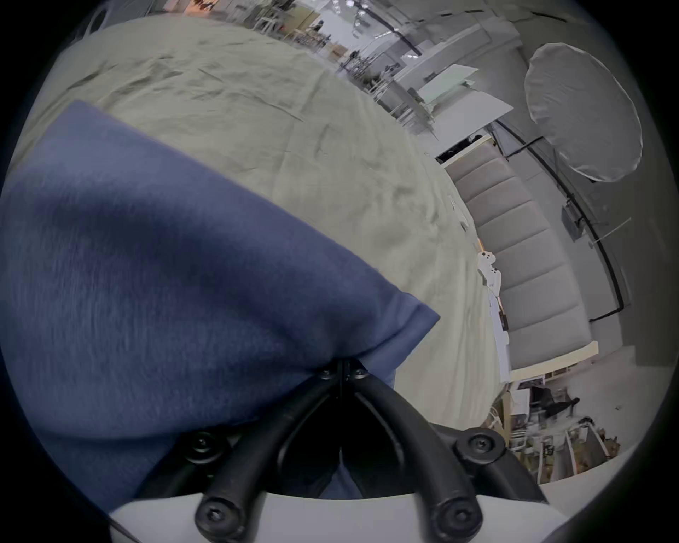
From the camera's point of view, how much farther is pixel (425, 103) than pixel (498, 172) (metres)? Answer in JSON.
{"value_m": 1.639}
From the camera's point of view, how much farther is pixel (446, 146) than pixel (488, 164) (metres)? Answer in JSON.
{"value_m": 1.401}
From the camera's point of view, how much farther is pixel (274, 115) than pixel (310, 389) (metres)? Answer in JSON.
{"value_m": 0.072}
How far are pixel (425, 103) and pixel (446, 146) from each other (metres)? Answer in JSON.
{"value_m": 1.072}
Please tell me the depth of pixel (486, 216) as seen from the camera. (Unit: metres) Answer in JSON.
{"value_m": 0.740}
